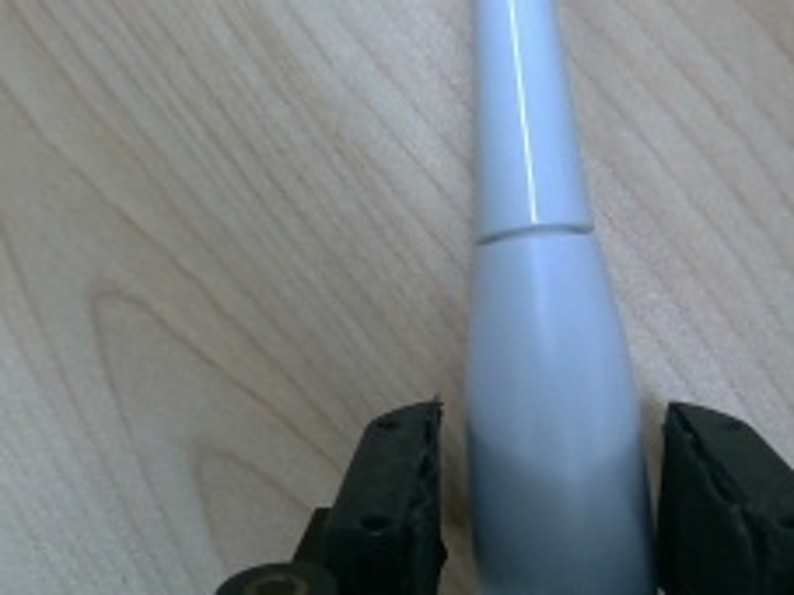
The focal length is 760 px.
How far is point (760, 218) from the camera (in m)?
0.113
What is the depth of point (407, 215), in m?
0.113
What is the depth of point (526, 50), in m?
0.087
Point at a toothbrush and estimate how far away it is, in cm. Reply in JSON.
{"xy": [557, 488], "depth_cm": 8.5}
